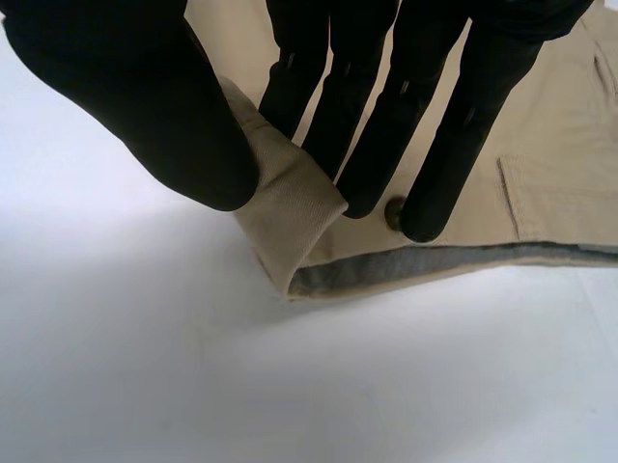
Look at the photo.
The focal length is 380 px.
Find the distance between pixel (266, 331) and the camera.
I'd estimate 21.6 cm.
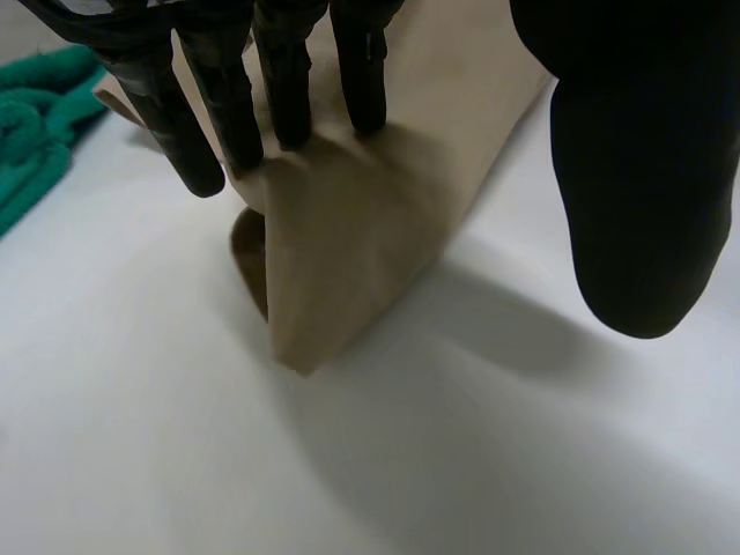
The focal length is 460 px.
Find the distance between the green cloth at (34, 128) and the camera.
I'd estimate 32.7 cm.
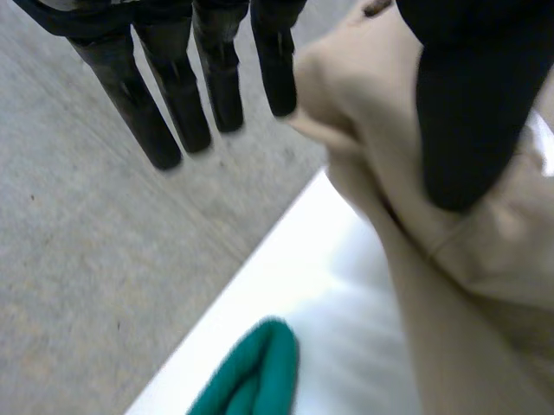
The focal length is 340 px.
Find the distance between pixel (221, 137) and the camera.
I'd estimate 60.6 cm.
